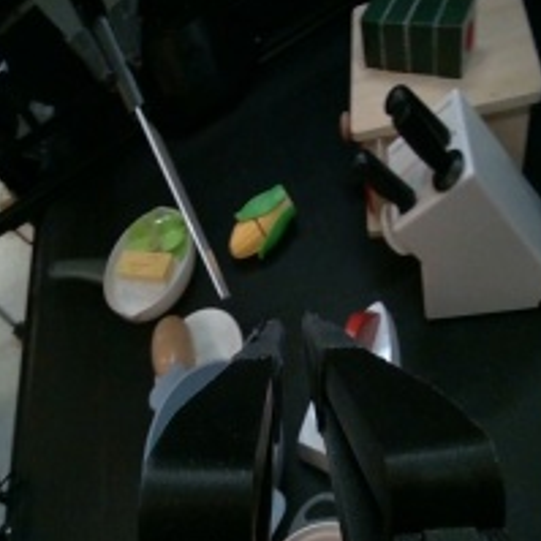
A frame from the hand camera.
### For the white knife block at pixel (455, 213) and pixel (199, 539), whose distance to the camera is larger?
The white knife block at pixel (455, 213)

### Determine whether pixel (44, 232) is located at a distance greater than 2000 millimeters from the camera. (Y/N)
N

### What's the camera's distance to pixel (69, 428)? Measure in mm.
About 468 millimeters

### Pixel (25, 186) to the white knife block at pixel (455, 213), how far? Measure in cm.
About 74.2 centimeters

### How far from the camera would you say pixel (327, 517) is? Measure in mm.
About 287 millimeters

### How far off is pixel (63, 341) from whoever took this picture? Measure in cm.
About 53.9 centimeters

